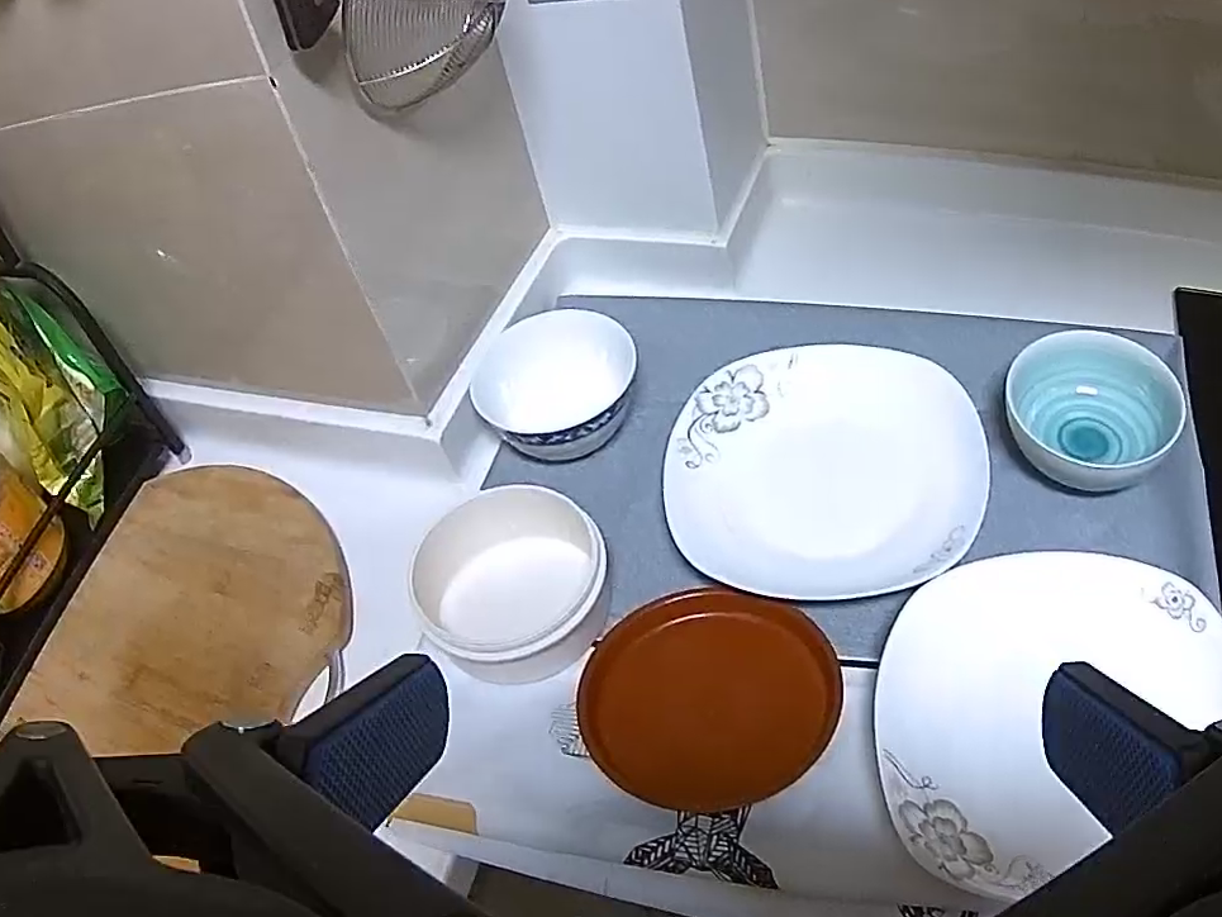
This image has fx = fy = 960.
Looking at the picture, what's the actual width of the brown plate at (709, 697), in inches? 5.8 inches wide.
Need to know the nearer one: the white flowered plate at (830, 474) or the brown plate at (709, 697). The brown plate is closer to the camera.
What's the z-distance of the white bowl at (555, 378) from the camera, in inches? Roughly 25.9 inches.
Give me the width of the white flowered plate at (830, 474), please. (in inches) I'd put it at 8.1 inches.
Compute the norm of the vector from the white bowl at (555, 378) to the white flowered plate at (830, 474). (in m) Straight line: 0.202 metres.
